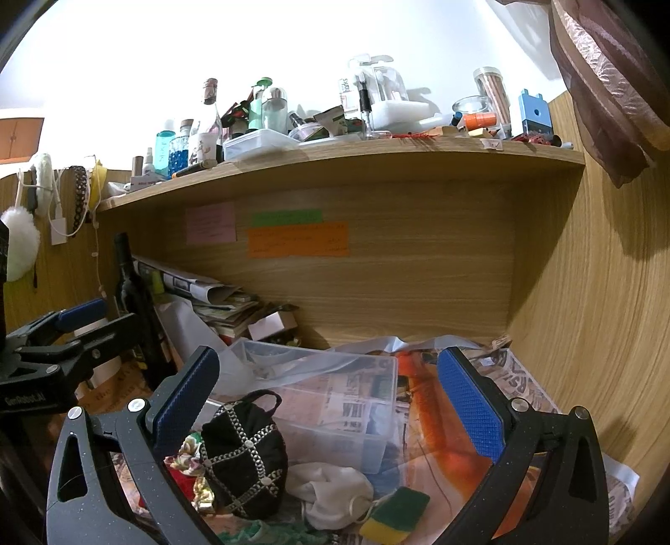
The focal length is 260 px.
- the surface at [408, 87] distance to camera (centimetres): 37.6
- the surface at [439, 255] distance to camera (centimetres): 42.6
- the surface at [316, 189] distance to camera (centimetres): 45.0
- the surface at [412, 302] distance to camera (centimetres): 45.8
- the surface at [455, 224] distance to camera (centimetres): 40.5
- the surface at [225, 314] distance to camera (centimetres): 42.4
